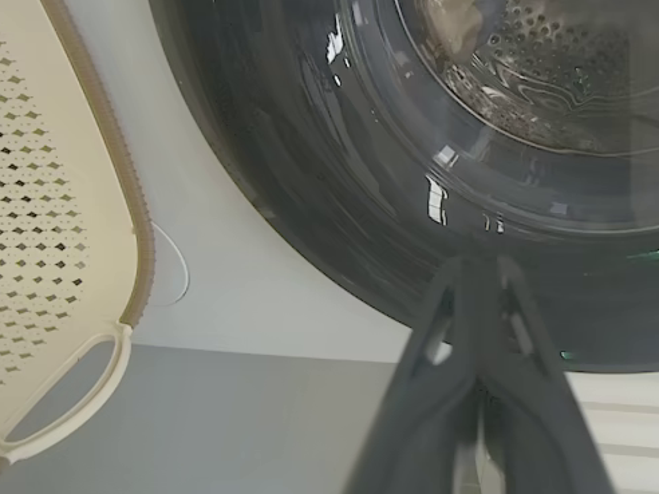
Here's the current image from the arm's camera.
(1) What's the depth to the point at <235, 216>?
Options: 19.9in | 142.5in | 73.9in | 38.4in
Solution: 19.9in
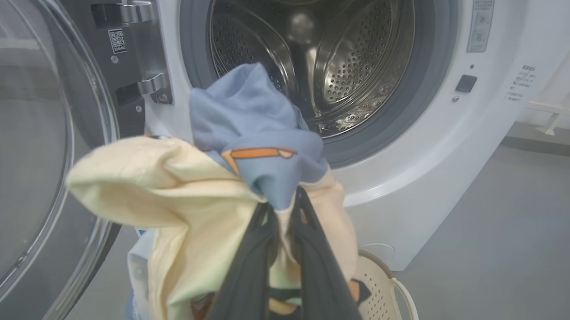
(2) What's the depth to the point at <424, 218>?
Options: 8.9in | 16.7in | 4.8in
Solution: 16.7in
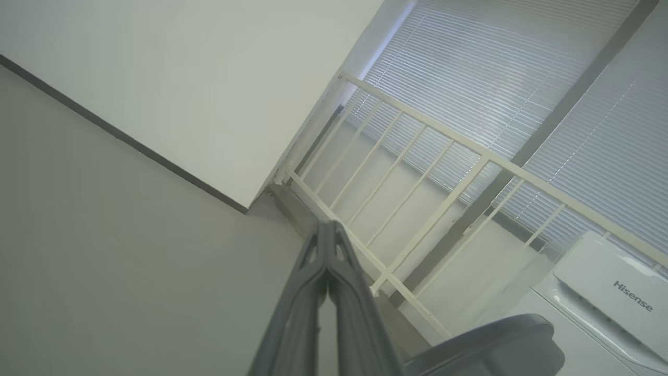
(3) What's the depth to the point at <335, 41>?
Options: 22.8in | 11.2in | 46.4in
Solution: 46.4in
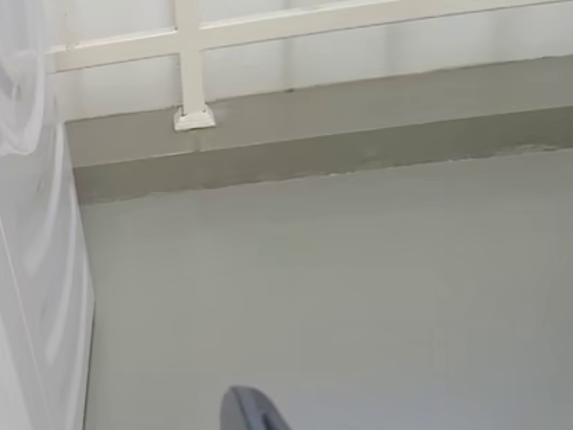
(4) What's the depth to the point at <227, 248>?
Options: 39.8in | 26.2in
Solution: 39.8in
